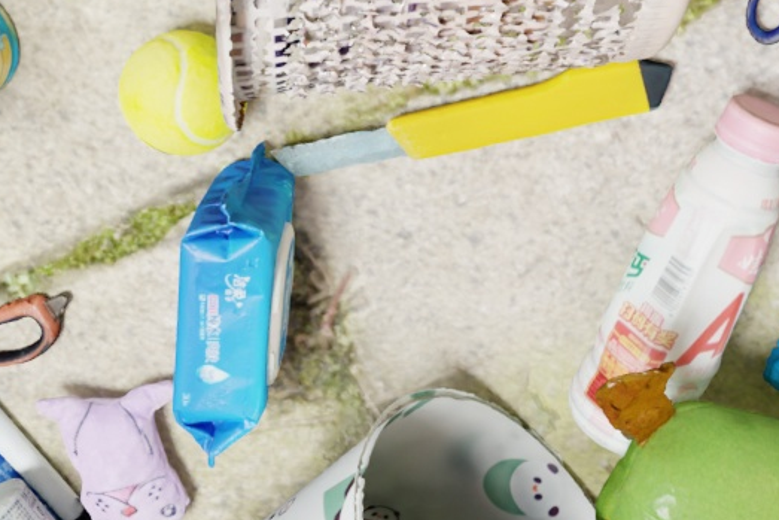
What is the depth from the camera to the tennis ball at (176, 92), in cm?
70.9
